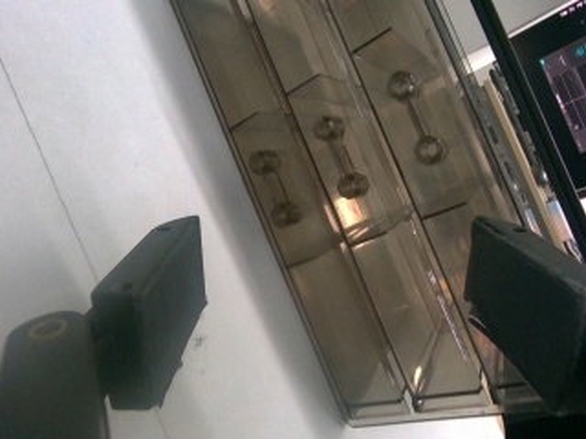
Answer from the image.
Distance of the point at (68, 363) from the lens, in centimeters? 5.5 centimetres
distance camera the point at (520, 317)
Use centimeters. 8.1 centimetres
Please determine how far apart the point at (513, 331) and the point at (222, 41) are. Use centimeters. 16.3 centimetres
